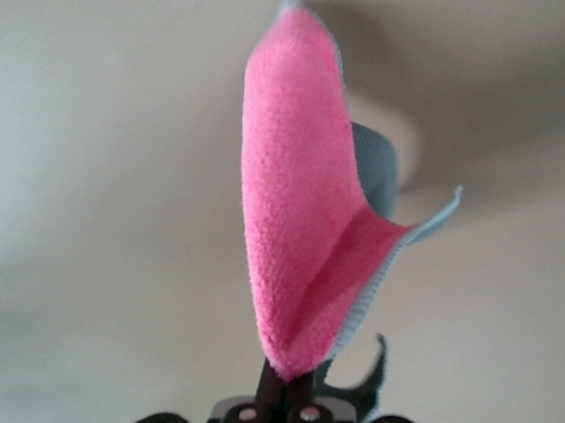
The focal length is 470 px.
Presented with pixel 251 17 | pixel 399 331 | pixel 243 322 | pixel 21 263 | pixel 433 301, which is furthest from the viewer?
pixel 21 263

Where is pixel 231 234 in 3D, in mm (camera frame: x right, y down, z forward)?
(-49, 23, 460)

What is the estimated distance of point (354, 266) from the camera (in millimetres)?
159

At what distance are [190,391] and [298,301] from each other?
562 mm

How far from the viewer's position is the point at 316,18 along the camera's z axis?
31.5 centimetres

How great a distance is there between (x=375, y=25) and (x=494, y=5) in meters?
0.077

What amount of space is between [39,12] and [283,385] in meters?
0.378

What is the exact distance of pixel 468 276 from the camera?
407 millimetres

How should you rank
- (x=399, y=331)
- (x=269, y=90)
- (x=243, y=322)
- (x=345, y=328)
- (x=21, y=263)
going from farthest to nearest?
(x=21, y=263) → (x=243, y=322) → (x=399, y=331) → (x=269, y=90) → (x=345, y=328)

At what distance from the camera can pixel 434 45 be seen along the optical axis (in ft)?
1.005

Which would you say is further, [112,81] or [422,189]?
[112,81]

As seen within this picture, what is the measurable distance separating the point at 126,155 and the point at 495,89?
0.321 meters

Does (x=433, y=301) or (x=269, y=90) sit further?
(x=433, y=301)

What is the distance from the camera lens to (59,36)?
0.391 meters

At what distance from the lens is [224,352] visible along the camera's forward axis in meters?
0.576

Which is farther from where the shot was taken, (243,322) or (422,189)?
(243,322)

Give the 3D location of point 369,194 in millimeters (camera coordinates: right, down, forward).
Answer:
(68, -14, 357)

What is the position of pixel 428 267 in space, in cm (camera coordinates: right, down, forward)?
(13.3, 5.1, 41.4)

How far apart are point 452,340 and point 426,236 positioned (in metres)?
0.135

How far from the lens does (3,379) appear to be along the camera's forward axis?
0.790 metres

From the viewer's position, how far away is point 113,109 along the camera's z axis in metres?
0.417

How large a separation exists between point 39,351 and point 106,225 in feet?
1.055

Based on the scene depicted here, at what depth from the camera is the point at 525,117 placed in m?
0.313
